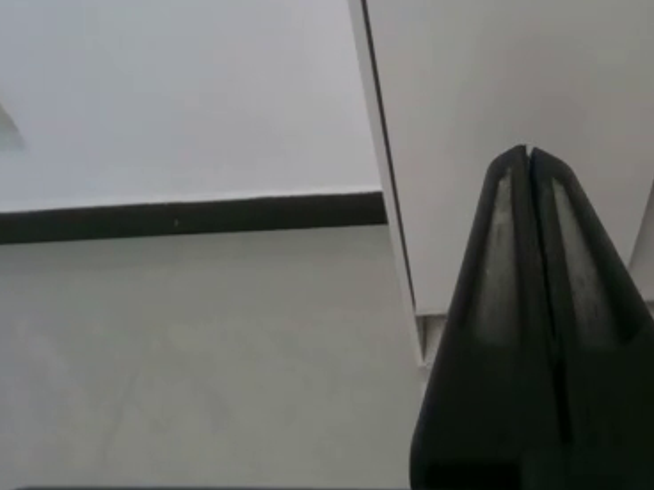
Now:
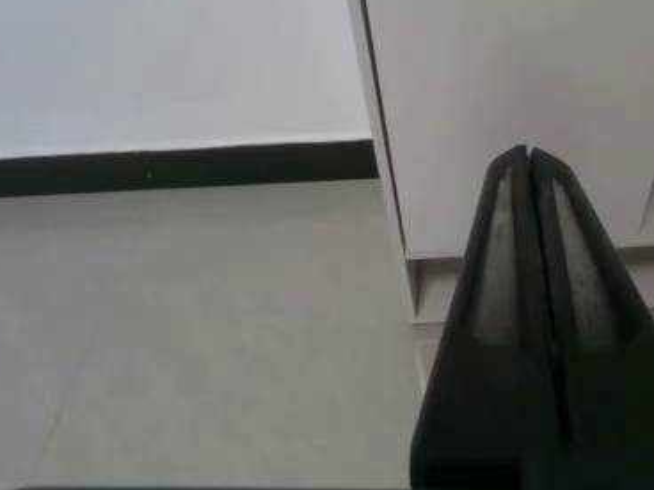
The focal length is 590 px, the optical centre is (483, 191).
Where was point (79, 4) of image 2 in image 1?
[121, 80]
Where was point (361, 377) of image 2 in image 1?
[374, 415]
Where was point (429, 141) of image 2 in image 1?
[437, 226]
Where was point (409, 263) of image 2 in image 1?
[417, 317]
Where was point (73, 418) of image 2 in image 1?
[117, 452]
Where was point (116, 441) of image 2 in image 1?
[156, 474]
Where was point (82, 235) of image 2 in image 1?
[117, 279]
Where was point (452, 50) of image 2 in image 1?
[458, 159]
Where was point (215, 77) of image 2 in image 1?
[241, 140]
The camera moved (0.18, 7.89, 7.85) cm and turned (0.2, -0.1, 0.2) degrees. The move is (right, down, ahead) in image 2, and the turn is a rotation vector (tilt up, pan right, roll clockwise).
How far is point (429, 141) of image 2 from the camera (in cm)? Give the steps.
Same point in image 1: (437, 226)
Lens distortion: small
Without the rotation = (437, 226) rotated by (-0.2, 0.1, -0.2) degrees = (438, 228)
Parallax in y = 228 − 141 = 87 px
Pixels from centre = 228 − 191 = 37 px
Depth = (focal length × move down − pixels from centre × move ahead) / parallax = (590 × 7.89 − 37 × 7.85) / 87 = (4655.1 − 290.45) / 87 = 4364.65 / 87 = 50.2 cm
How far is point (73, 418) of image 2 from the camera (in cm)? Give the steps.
Same point in image 1: (117, 452)
Lens distortion: small
Without the rotation = (117, 452) rotated by (-0.2, 0.1, -0.2) degrees = (119, 455)
Parallax in x = 119 − 73 = 46 px
Pixels from centre = 119 − 483 = -364 px
Depth = (focal length × move right − pixels from centre × move ahead) / parallax = (590 × 0.18 − (-364) × 7.85) / 46 = (106.2 − (-2857.4)) / 46 = 2963.6 / 46 = 64.4 cm
